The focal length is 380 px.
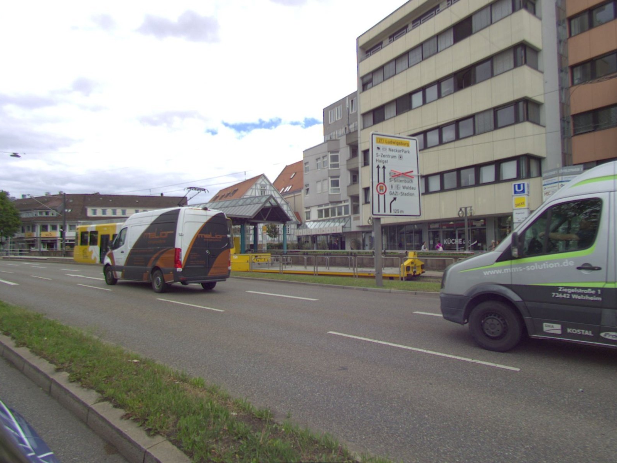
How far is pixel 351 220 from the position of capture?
141 ft

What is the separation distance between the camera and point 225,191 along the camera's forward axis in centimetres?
7013

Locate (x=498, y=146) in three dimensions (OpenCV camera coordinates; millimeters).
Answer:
(13675, -5925, 27223)

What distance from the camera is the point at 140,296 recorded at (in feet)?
37.2

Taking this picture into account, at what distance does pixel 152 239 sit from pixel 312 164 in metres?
38.8

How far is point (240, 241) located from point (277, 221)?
21024mm

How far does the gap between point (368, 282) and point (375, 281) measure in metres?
0.87

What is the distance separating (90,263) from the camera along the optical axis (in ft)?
106

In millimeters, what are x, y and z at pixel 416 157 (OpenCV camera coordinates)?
(4067, -2681, 14333)

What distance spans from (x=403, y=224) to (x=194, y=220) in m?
28.5

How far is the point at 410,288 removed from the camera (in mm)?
13089

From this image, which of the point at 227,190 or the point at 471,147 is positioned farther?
the point at 227,190

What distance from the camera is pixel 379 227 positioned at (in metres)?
40.8

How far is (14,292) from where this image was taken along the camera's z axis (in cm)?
1236

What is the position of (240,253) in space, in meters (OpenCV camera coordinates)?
(-2.06, 0.66, 11.86)

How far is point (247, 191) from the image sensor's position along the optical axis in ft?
186

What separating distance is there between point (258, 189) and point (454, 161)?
107 feet

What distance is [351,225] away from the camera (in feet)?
141

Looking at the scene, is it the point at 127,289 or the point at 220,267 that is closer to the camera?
the point at 220,267

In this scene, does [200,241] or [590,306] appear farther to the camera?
[200,241]

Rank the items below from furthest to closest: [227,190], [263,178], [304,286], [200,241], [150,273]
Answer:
[227,190] > [263,178] > [304,286] > [150,273] > [200,241]

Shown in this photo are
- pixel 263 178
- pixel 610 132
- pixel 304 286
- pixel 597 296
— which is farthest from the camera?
pixel 263 178

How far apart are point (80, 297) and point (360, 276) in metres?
10.2
